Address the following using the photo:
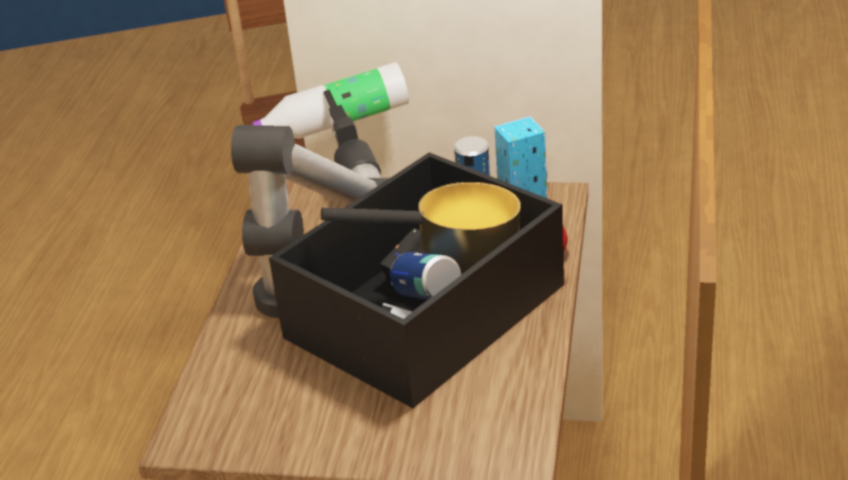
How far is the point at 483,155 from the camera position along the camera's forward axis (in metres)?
2.553

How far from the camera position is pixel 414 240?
7.848ft

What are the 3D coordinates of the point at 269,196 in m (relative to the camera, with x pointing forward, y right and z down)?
(2.265, -0.257, -0.072)

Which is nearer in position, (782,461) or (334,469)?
(334,469)

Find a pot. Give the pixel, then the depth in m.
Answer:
[451,212], 2.375 m

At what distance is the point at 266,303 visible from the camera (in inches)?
92.84

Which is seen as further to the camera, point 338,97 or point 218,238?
point 218,238

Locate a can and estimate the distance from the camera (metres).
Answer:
[422, 274], 2.173 metres

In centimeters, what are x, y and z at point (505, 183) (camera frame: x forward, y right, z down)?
(235.8, 14.1, -9.8)

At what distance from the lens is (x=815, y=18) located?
5061 mm

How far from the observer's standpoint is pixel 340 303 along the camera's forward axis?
214.9 centimetres

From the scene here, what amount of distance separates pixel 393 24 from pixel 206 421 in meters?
1.031

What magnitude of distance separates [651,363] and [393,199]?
1.355m

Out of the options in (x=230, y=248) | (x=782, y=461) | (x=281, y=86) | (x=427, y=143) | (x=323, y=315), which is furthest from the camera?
(x=281, y=86)

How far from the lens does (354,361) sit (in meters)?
2.205

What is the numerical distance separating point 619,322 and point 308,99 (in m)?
1.343

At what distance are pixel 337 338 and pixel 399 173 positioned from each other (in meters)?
0.358

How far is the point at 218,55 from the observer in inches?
204.35

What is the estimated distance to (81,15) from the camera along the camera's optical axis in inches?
211.10
